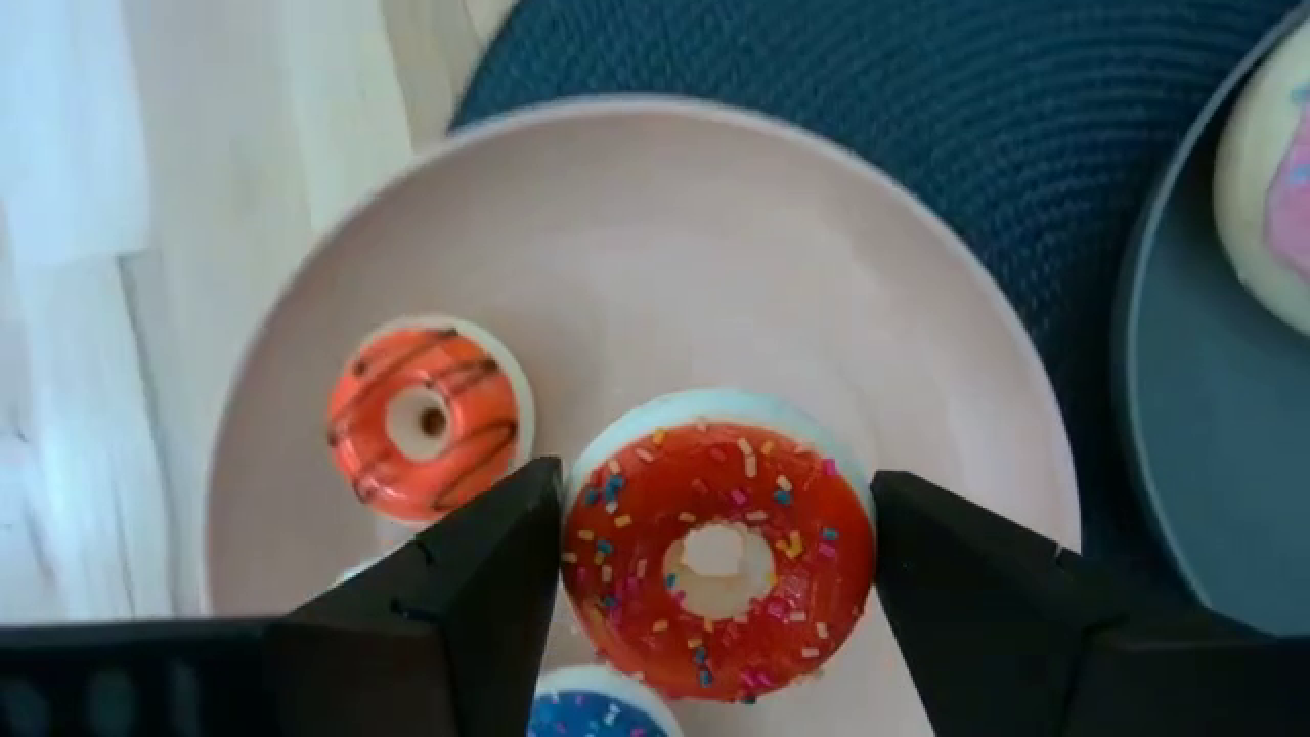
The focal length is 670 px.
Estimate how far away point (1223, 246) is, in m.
0.15
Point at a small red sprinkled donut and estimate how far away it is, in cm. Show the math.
Position in the image: (721, 504)
Opposite edges: (563, 535), (873, 554)
Apparent size = sqrt((873 - 563)**2 + (554 - 535)**2) = 311 px
True size ~ 3.7 cm
Distance from the camera = focal length * true size / apparent size = 670 * 3.7 / 311 = 8.0 cm
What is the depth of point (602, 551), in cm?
7.9
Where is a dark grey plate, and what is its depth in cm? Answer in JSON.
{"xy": [1212, 361], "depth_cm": 15.6}
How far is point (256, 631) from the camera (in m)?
0.04
